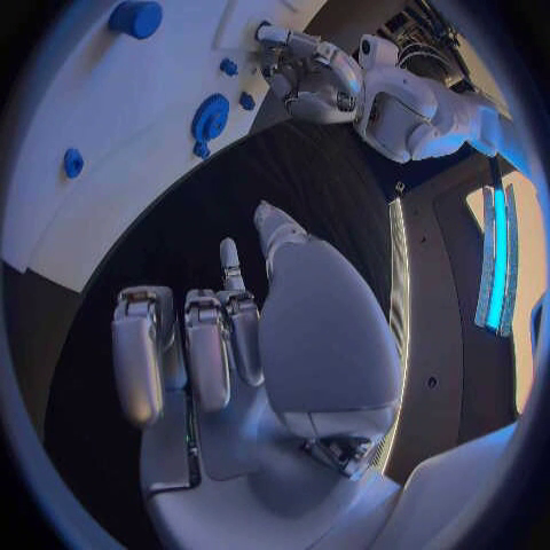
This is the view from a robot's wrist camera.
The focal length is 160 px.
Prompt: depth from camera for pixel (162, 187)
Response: approximately 0.179m

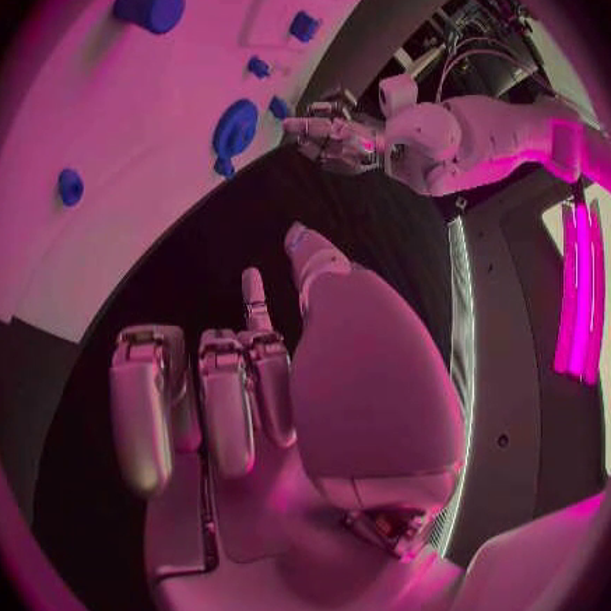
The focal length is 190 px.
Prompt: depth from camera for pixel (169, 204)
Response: approximately 0.165m

